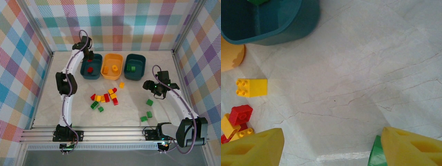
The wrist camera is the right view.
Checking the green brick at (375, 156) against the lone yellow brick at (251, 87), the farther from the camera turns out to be the lone yellow brick.
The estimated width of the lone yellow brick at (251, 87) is 3.2 cm.
